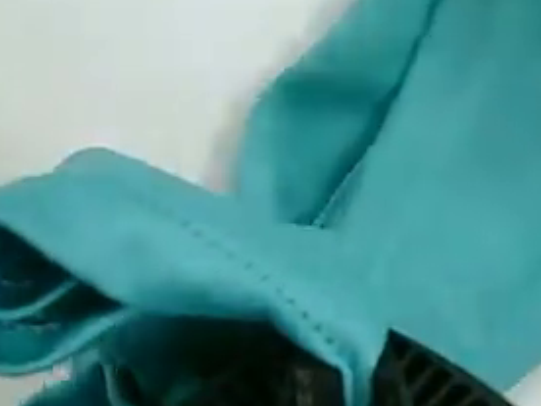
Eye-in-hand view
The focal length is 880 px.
What's the depth of the point at (x=363, y=83) in this frame? A rough figure will do.
=> 0.22 meters
How far away from the viewer does the point at (x=436, y=246) sit? A rough figure will do.
=> 0.21 meters
How far is the point at (x=153, y=48) to the point at (x=538, y=275)? A rough figure will do.
=> 0.13 meters
How much farther from the viewer is the point at (x=153, y=48) than the point at (x=538, y=275)? A rough figure will do.
=> 0.05 meters
I'd like the distance from the camera to the point at (x=320, y=150). A rough figure will do.
=> 0.23 meters
